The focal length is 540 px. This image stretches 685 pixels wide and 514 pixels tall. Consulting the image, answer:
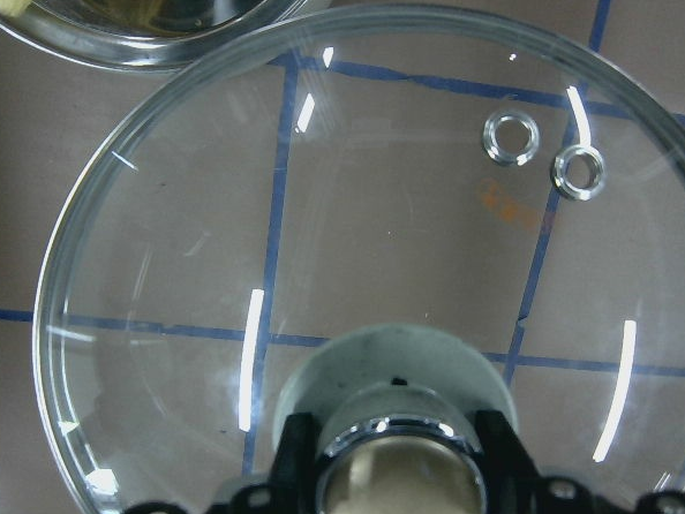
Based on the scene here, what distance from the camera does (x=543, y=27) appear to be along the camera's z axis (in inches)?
16.46

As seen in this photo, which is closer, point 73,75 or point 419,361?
point 419,361

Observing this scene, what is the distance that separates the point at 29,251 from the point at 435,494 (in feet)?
1.41

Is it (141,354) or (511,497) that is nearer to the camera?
(511,497)

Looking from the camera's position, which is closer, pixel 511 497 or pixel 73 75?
pixel 511 497

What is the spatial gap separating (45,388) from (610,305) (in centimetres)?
46.5

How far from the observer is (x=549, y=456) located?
0.51 metres

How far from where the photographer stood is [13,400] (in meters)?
0.49

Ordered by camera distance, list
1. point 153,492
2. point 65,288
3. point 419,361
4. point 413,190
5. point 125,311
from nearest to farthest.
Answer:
point 419,361
point 65,288
point 153,492
point 125,311
point 413,190

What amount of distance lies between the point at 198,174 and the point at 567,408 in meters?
0.40

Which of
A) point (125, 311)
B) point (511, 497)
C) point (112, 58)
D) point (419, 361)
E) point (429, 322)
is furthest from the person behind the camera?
point (429, 322)

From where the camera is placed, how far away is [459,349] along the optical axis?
0.513 feet

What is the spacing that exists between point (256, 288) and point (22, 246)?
194mm

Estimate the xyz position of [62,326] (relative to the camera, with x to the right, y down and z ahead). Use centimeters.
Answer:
(-9.7, 2.4, 18.8)

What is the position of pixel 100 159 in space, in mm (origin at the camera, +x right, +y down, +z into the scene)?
(-80, -32, 179)

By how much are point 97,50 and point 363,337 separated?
0.23 meters

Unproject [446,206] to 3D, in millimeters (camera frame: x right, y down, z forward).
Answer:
(89, -43, 456)

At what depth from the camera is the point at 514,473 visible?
0.12m

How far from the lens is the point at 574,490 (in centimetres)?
10.9

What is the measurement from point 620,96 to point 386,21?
8.2cm

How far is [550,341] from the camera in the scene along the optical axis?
0.50m

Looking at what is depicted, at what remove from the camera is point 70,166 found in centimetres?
42.8

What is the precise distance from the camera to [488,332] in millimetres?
497
